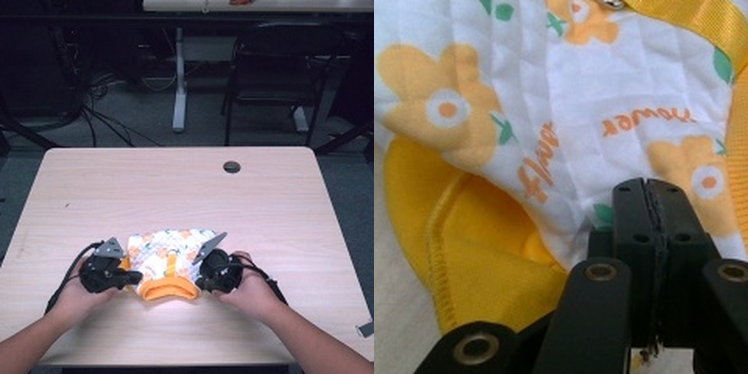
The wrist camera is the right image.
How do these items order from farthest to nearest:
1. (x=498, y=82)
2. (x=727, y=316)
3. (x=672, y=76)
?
(x=672, y=76) → (x=498, y=82) → (x=727, y=316)

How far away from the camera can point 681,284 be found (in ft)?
0.249

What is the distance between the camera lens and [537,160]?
99 mm

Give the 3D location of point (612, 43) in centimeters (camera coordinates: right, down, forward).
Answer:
(1.8, -5.1, 13.6)

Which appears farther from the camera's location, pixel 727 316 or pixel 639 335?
pixel 639 335

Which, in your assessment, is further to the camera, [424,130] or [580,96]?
[580,96]

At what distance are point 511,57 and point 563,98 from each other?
0.065 feet

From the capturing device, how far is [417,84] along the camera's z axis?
0.297 feet

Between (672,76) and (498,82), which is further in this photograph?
(672,76)

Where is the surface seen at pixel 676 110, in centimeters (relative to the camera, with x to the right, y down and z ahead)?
(3.6, -2.4, 11.6)

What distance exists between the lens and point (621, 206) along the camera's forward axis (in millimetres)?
90

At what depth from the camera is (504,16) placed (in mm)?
113

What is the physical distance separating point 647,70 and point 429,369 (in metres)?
0.108

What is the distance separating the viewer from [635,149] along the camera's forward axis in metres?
0.109

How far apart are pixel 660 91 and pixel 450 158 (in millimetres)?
69

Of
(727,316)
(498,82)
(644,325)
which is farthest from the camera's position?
(498,82)

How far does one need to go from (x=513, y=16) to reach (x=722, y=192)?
79 millimetres

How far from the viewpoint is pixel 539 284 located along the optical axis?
0.305 ft

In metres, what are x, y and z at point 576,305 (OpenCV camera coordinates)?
(0.003, 0.019, 0.063)

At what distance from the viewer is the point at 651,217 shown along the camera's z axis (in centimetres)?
8.7

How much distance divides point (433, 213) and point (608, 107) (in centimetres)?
5.9

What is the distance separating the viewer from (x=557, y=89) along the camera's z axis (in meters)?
0.124

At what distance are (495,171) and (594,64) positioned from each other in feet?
0.196
